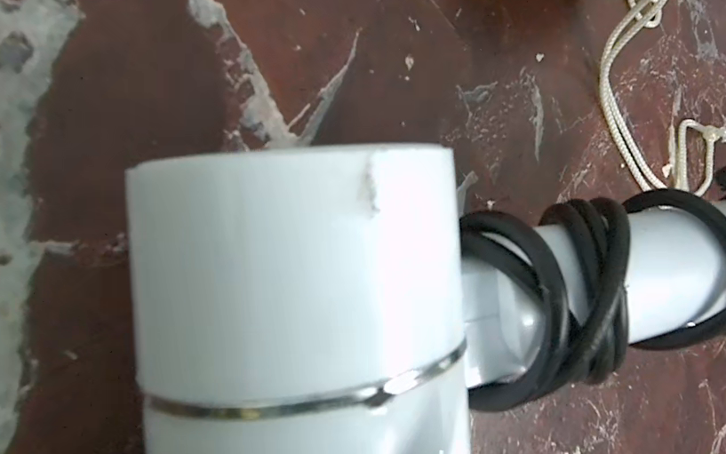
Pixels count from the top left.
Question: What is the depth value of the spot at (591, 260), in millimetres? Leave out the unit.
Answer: 140

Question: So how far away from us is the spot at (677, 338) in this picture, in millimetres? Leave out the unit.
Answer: 162

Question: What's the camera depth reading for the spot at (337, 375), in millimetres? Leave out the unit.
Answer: 97

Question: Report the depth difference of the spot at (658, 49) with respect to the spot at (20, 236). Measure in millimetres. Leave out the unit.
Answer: 160

